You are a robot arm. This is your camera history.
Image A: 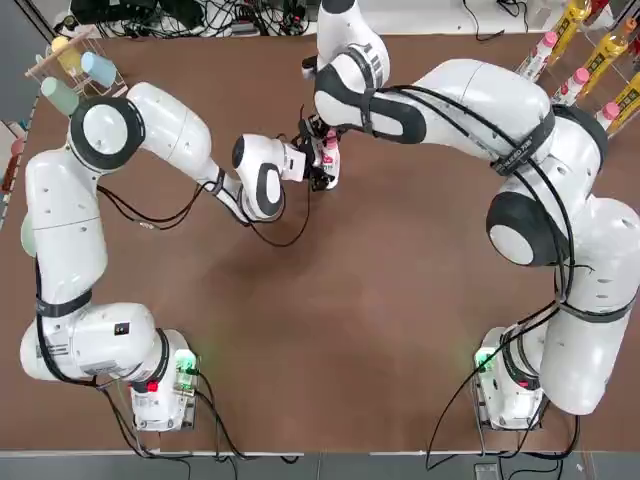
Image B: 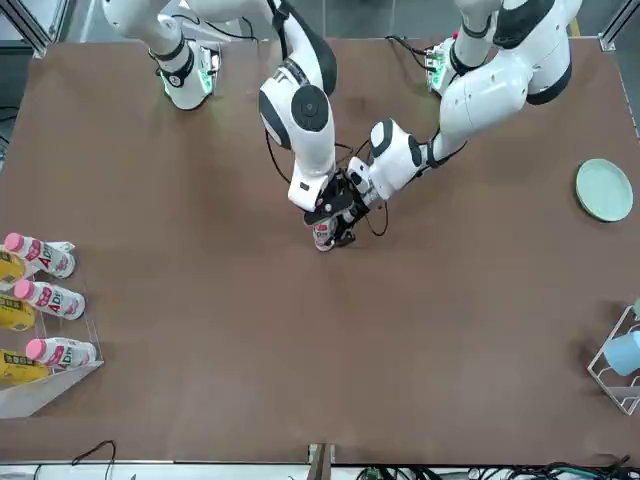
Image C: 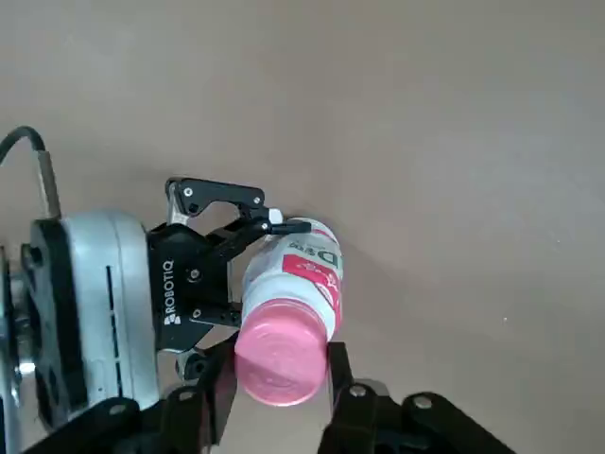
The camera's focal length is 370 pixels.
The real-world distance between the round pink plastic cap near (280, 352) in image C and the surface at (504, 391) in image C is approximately 0.316 m.
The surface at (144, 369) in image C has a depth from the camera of 0.133 m.
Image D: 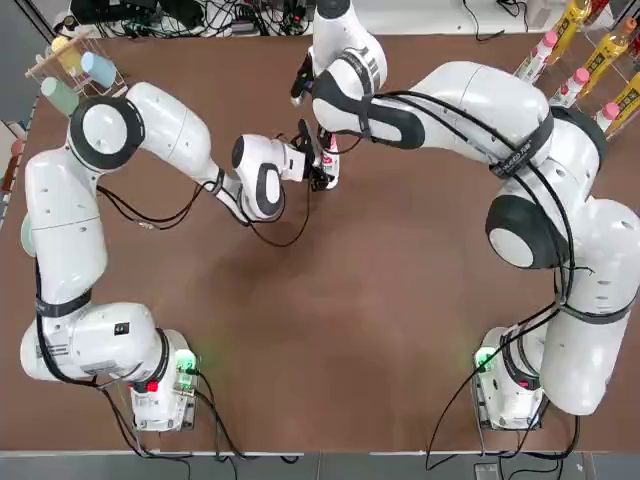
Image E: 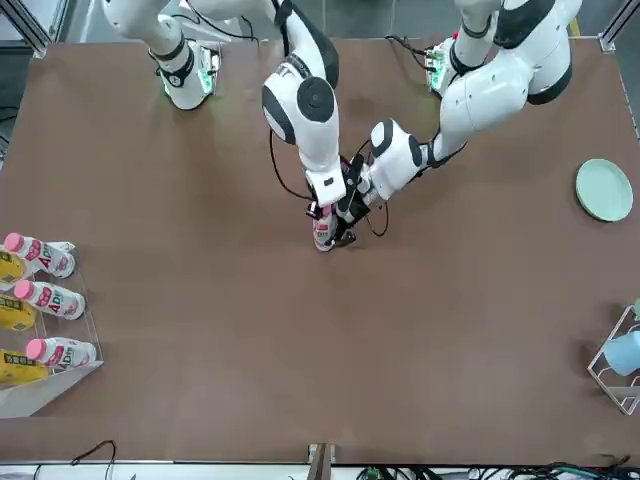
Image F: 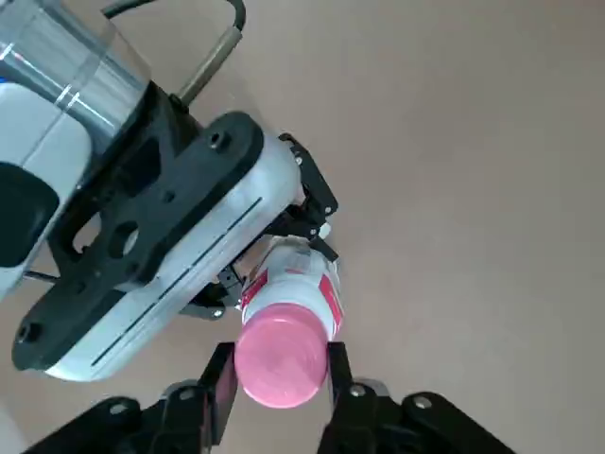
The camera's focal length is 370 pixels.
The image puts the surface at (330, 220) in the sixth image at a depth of 0.344 m.
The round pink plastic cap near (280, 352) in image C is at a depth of 0.145 m.
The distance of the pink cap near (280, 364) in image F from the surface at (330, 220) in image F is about 0.219 m.
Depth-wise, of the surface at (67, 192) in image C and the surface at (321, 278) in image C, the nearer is the surface at (321, 278) in image C.
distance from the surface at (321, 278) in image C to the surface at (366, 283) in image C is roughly 0.164 m
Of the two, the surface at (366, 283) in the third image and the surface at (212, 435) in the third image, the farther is the surface at (366, 283) in the third image.
